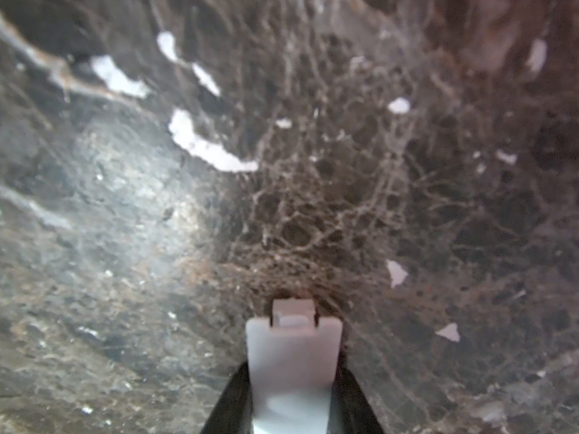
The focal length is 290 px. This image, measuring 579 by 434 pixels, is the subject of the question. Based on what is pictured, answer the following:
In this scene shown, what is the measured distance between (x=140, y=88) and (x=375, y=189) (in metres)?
0.057

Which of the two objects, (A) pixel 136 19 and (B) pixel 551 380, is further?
(B) pixel 551 380

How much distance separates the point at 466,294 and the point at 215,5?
0.302 ft

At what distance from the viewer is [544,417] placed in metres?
0.105

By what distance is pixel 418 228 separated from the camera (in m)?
0.076

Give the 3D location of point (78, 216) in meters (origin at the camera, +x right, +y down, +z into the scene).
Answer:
(-0.053, 0.000, 0.073)

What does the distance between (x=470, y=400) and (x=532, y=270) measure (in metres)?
0.050

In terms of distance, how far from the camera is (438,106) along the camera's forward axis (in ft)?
0.212

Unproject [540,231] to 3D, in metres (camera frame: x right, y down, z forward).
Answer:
(0.066, 0.004, 0.077)

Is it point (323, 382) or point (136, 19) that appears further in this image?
point (323, 382)

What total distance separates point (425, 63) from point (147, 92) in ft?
0.195

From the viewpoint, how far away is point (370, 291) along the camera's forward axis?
83mm

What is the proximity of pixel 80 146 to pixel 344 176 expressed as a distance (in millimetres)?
61

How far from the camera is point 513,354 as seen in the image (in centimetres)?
9.3

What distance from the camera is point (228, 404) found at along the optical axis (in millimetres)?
74

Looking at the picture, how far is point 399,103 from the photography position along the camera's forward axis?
2.53 inches

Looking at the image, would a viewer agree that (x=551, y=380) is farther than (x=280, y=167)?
Yes

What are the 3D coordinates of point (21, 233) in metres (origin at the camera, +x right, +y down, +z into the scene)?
(-0.069, 0.004, 0.074)

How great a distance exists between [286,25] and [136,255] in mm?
63

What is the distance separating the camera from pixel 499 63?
62 millimetres

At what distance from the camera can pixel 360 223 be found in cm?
7.5
